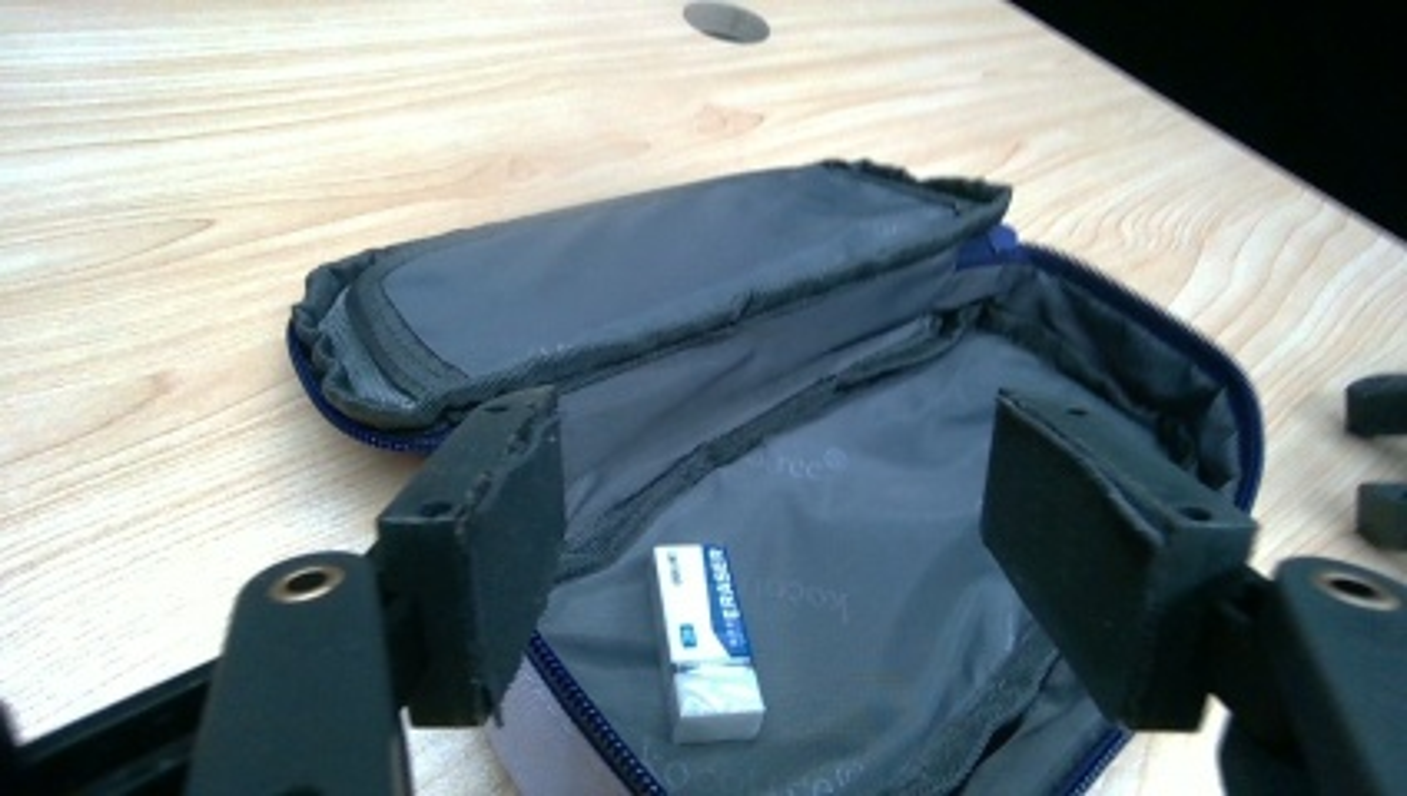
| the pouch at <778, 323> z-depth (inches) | 7.8 |
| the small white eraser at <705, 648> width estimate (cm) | 1.8 |
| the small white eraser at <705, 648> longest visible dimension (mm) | 42 |
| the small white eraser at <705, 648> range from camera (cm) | 15.1 |
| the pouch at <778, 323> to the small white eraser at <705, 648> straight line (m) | 0.089 |
